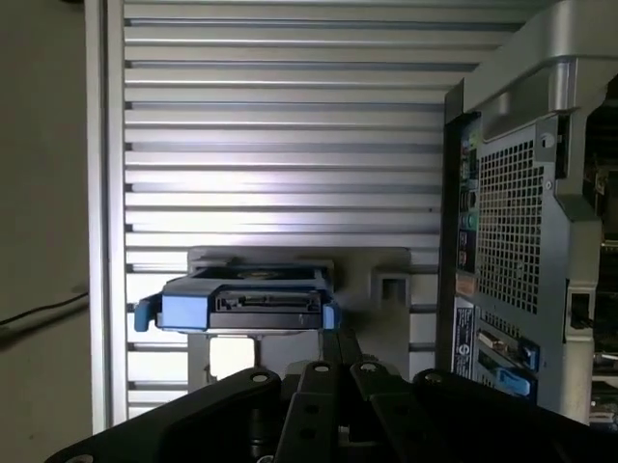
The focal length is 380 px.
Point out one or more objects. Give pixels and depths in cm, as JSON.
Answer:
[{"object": "disk", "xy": [246, 302], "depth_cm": 22.4}]

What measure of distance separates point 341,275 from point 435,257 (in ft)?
0.31

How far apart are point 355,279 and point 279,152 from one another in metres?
0.14

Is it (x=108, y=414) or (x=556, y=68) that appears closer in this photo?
(x=556, y=68)

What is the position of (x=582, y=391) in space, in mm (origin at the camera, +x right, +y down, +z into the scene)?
(151, 86, 209)

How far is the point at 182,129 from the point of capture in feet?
1.22

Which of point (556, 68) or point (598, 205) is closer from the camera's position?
point (556, 68)

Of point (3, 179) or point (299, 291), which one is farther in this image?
point (3, 179)

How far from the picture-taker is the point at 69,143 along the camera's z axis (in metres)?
1.18

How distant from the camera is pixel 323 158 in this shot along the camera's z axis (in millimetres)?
372

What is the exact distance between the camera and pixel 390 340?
0.38 metres

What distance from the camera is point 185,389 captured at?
381 millimetres

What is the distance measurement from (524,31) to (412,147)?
15.1 cm

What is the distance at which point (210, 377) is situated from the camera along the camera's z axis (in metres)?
0.36

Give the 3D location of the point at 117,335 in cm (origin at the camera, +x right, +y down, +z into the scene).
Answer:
(-19.2, 9.9, 37.9)

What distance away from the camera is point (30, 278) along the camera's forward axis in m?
1.19

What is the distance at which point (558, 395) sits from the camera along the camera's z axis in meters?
0.21

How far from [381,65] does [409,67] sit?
27 millimetres
